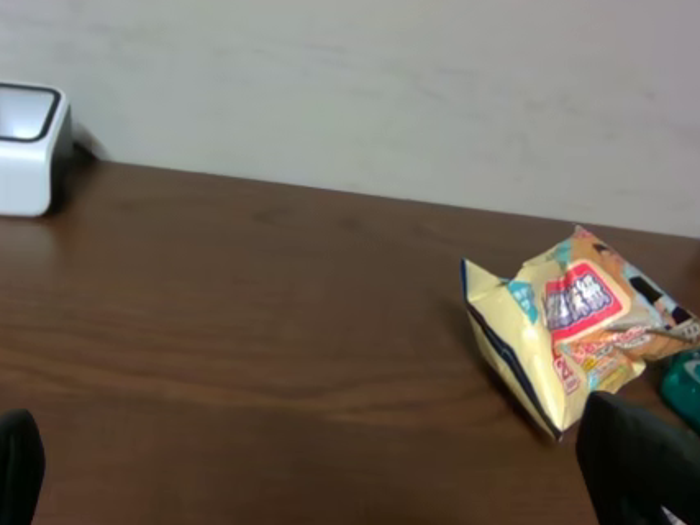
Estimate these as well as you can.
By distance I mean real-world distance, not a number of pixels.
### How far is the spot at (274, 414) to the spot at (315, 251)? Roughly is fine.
~19 centimetres

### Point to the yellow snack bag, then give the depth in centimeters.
(569, 327), 41 centimetres

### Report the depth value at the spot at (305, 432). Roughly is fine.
~30 centimetres

